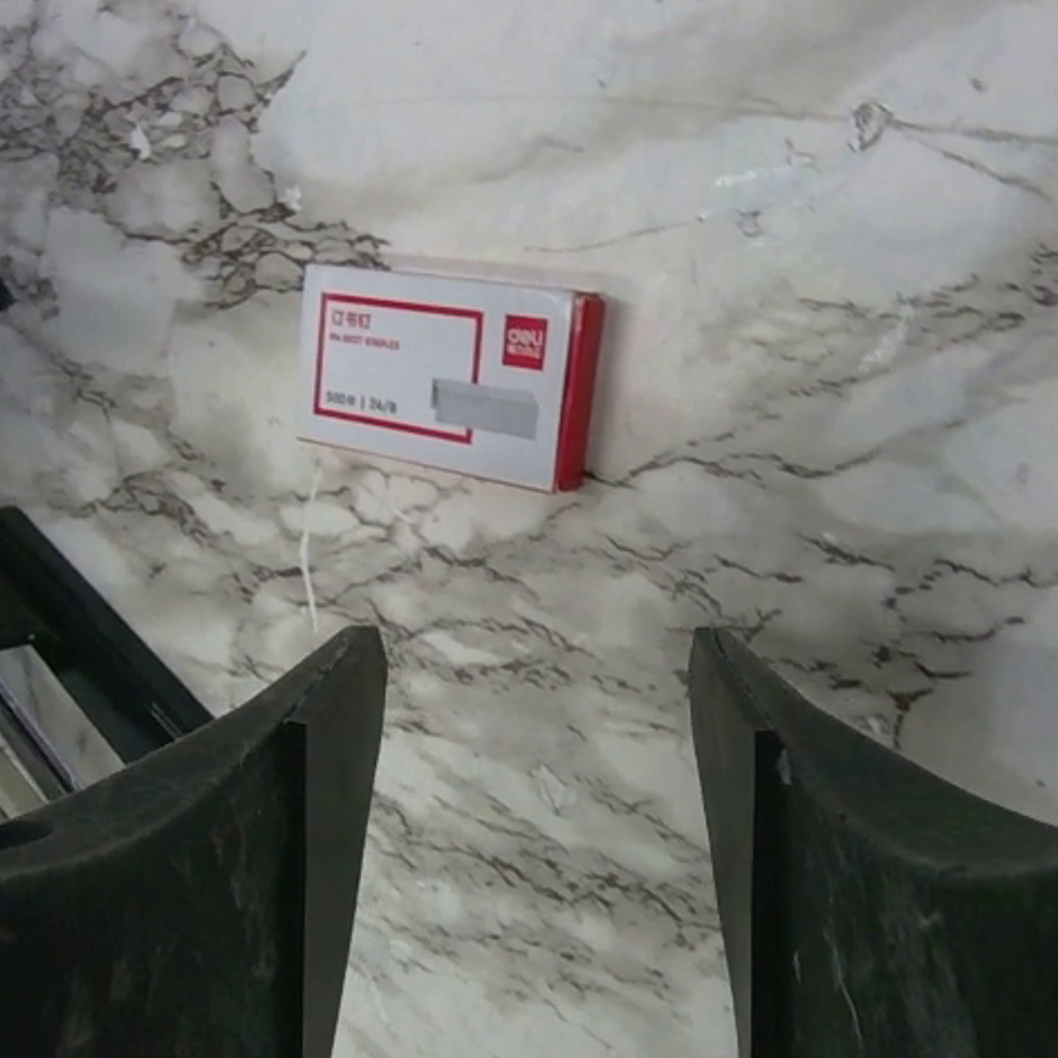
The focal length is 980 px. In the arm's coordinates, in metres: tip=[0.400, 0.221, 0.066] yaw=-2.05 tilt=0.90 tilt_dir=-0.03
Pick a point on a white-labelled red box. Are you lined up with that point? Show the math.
White-labelled red box: at (447, 362)
Spot straight below the gripper: (673, 600)
Offset right in the image ≈ -0.045 m
Offset up in the image ≈ 0.048 m
Image right, in the arm's axes = (cos(yaw), sin(yaw)) = (cos(-2.05), sin(-2.05)) = (-0.461, -0.887)
Image up, in the arm's axes = (-sin(yaw), cos(yaw)) = (0.887, -0.461)
Move = offset right × image right + offset up × image up = -0.045 × (-0.461, -0.887) + 0.048 × (0.887, -0.461) = (0.063, 0.018) m
Goal = tip + move = (0.400, 0.221) + (0.063, 0.018) = (0.463, 0.239) m
Length of the move = √(0.063² + 0.018²) = 0.066 m
Lined up (within 0.02 m)? 0.066 ≥ 0.02, so no
